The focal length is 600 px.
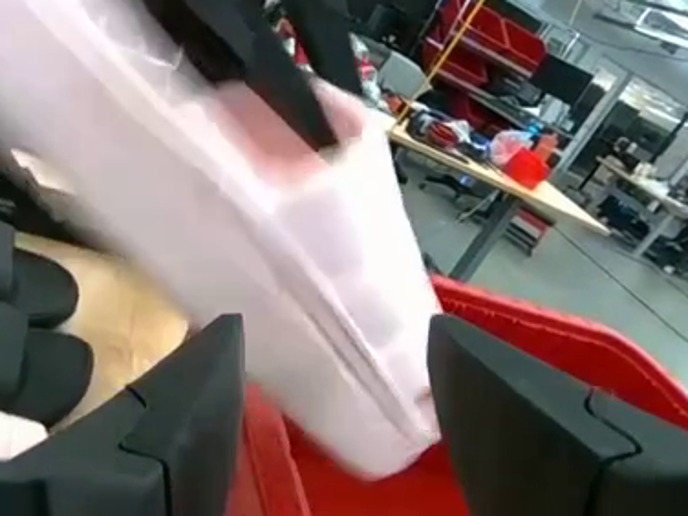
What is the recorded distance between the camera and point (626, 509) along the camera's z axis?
5.9 centimetres

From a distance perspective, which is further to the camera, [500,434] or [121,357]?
[121,357]

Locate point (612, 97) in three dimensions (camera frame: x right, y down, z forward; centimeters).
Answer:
(243.0, -147.0, 562.2)

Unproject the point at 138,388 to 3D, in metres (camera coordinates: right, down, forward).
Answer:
(-0.026, 0.016, 0.072)

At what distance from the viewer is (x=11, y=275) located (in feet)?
1.471

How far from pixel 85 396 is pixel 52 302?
3.63 inches

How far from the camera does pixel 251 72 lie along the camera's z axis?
16.5 centimetres

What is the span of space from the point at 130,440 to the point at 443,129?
2.609 metres

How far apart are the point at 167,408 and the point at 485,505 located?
0.159ft

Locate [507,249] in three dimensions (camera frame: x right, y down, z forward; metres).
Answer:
(1.137, -0.062, 4.314)

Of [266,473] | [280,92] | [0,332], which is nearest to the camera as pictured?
[280,92]

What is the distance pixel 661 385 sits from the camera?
0.533m

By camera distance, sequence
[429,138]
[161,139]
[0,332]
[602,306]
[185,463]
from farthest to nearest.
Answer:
[602,306], [429,138], [0,332], [161,139], [185,463]

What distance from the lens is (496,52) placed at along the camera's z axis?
14.446 ft

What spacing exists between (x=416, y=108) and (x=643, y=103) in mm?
3876

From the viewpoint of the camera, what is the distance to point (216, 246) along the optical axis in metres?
0.146

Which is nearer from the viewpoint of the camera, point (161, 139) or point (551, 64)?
point (161, 139)

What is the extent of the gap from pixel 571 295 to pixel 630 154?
2.259 meters

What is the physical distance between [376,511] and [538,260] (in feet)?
13.535

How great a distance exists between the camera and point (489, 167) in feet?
8.716

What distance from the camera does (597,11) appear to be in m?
5.536

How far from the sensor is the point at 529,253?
4.459 metres

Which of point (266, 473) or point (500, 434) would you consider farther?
point (266, 473)
